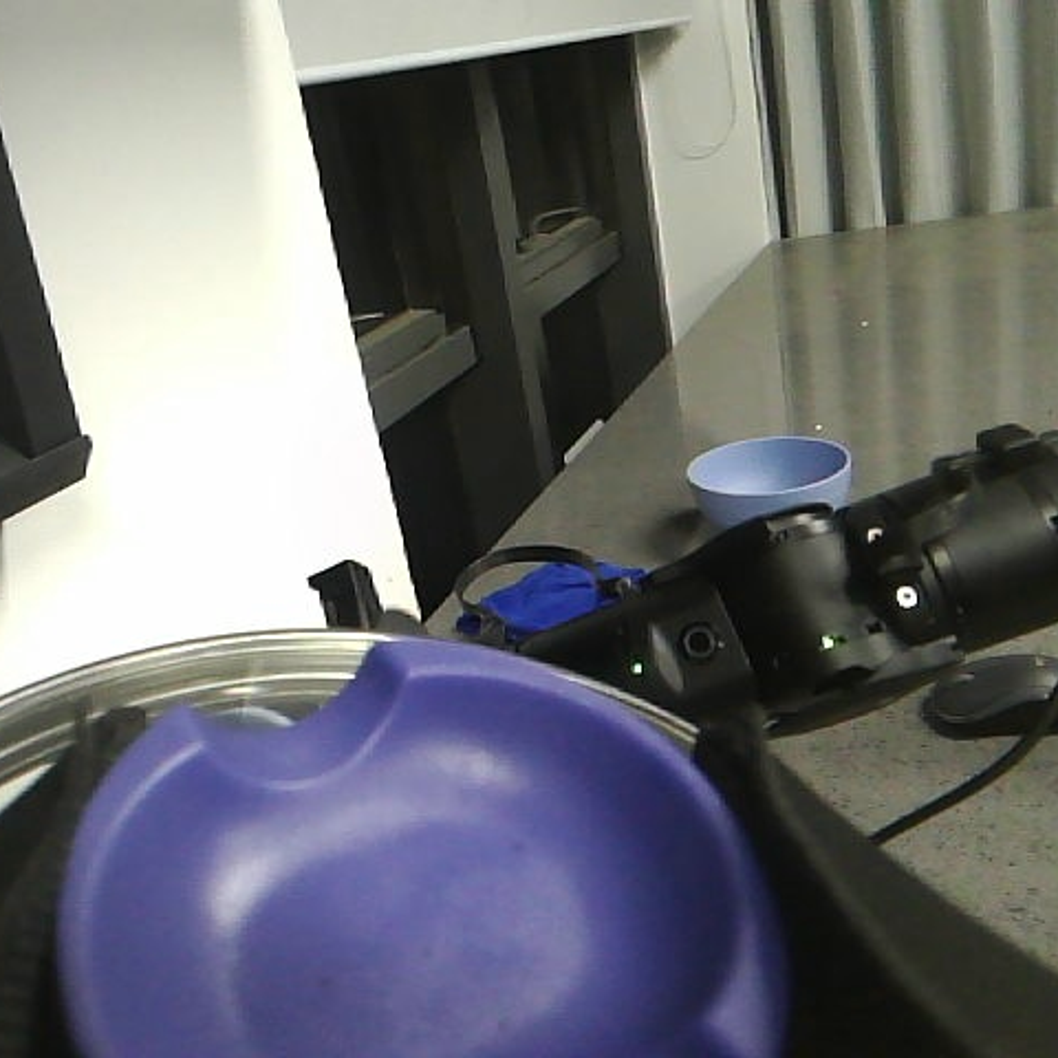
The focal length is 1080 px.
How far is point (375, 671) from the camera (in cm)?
10.7
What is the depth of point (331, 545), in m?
0.883
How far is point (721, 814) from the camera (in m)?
0.095
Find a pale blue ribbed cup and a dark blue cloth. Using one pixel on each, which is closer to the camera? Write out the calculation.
Pale blue ribbed cup: pixel (748, 479), depth ≈ 106.9 cm
Dark blue cloth: pixel (556, 594), depth ≈ 94.6 cm
Depths: 94.6 < 106.9
Answer: dark blue cloth
